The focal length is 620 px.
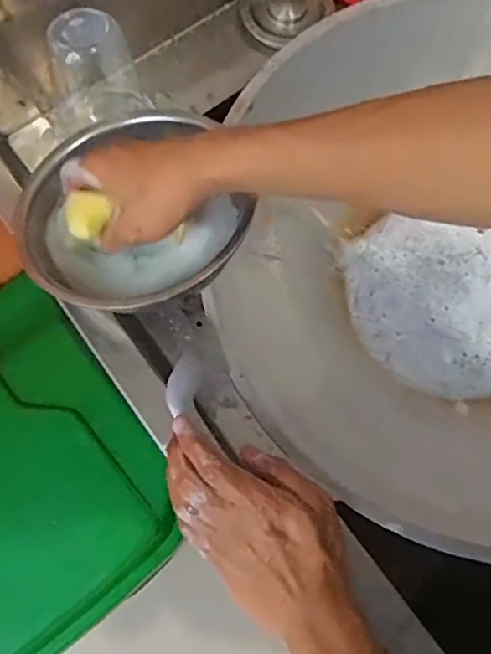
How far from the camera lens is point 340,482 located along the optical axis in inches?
18.83

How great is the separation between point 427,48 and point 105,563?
0.635 meters

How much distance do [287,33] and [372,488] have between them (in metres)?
0.420

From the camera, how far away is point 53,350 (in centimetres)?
72.4

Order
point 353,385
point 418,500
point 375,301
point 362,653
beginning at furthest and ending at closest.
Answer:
point 375,301 > point 353,385 > point 418,500 > point 362,653

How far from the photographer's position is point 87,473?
2.295 feet

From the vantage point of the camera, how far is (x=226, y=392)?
485mm

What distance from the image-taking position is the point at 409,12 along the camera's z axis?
1.929 ft

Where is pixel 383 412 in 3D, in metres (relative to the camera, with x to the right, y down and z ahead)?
(0.125, 0.077, 0.571)

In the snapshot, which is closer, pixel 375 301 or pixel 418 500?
pixel 418 500

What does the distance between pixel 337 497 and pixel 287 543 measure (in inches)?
3.46

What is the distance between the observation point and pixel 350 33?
0.596m

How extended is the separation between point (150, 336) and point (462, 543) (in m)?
0.281

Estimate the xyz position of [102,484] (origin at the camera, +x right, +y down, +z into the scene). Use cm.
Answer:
(-16.2, 17.8, 70.1)

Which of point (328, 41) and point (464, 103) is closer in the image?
point (464, 103)

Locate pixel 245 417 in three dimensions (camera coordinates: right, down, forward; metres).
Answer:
(-0.001, 0.070, 0.482)

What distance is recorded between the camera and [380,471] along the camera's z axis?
504mm

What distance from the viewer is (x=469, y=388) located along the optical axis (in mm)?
623

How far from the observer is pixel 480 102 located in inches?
11.80

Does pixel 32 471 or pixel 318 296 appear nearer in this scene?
pixel 318 296

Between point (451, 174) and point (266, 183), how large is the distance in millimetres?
109

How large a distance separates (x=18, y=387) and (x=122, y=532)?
0.205 m

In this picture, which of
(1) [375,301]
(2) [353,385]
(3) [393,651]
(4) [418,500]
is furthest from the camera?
(1) [375,301]
